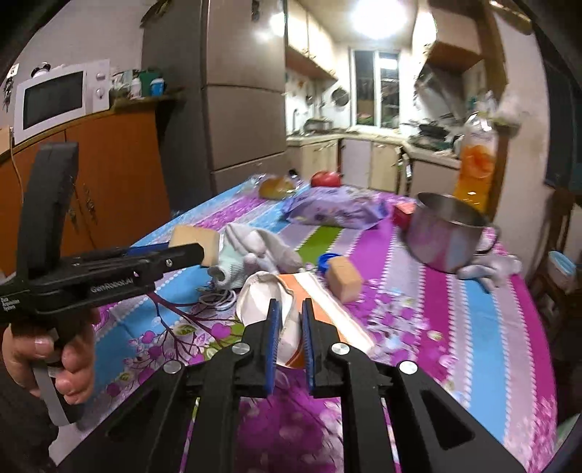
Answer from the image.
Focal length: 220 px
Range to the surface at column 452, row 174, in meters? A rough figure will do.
It's about 1.13 meters away.

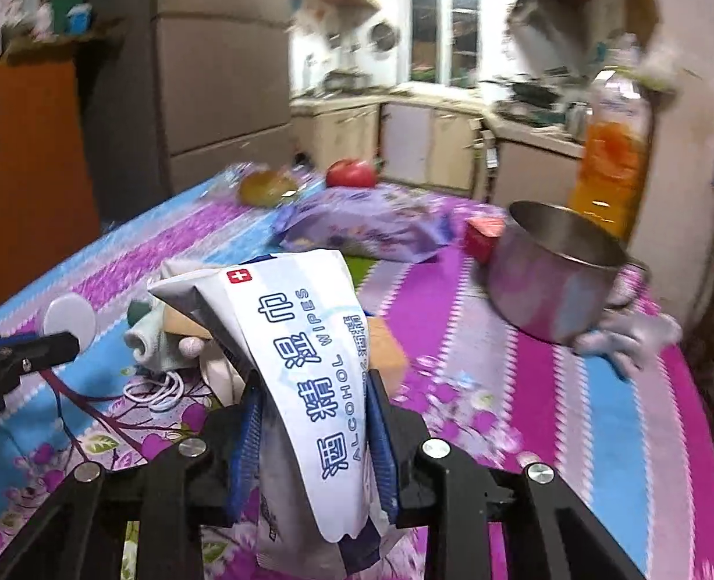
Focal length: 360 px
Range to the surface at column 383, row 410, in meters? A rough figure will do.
It's about 0.09 meters away.

